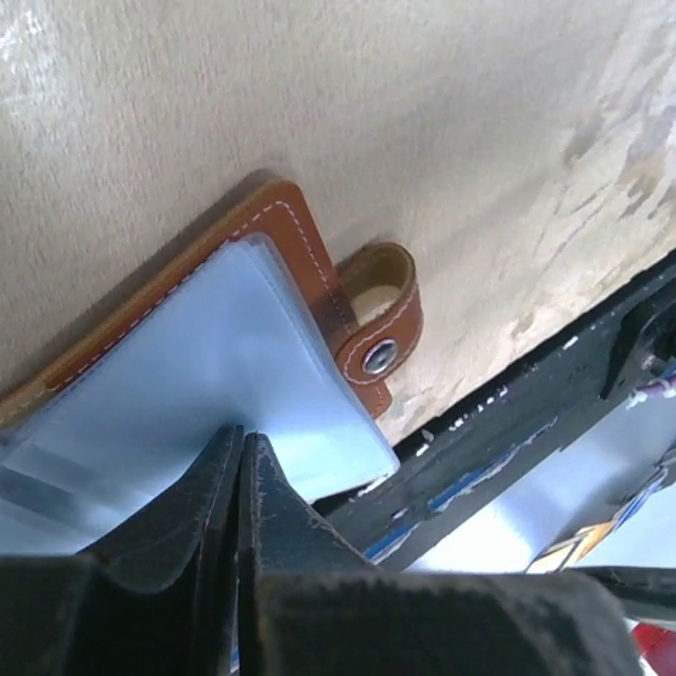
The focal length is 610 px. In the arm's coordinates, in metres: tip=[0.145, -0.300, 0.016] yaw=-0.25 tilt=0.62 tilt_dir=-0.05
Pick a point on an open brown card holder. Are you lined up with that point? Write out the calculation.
Open brown card holder: pixel (233, 351)
Going straight down, the gripper lands at: (225, 421)
Offset right in the picture ≈ 0.000 m
Offset up in the picture ≈ 0.029 m
Picture right, in the arm's axes = (cos(yaw), sin(yaw)) = (cos(-0.25), sin(-0.25)) = (0.969, -0.247)
Picture up, in the arm's axes = (-sin(yaw), cos(yaw)) = (0.247, 0.969)
Move = offset right × picture right + offset up × picture up = 0.000 × (0.969, -0.247) + 0.029 × (0.247, 0.969) = (0.007, 0.028) m
Target = tip + move = (0.145, -0.300) + (0.007, 0.028) = (0.152, -0.272) m
Length of the move = √(0.007² + 0.028²) = 0.029 m
Lined up (within 0.02 m)? 0.029 ≥ 0.02, so no
